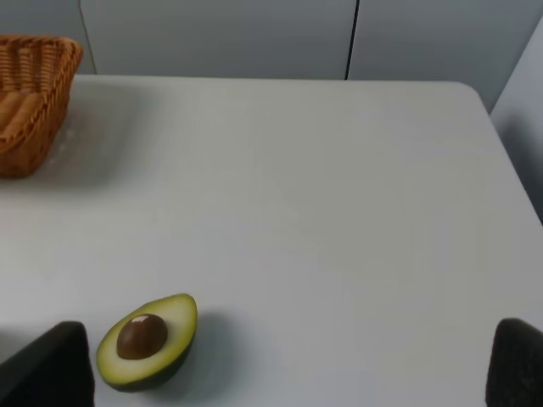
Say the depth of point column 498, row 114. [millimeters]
820 mm, roughly.
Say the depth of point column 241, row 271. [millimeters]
470 mm, roughly.
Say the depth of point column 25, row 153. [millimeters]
515 mm, roughly.
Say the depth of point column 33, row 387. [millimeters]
93 mm, roughly.
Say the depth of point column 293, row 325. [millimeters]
433 mm, roughly.
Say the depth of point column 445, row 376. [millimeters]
406 mm, roughly.
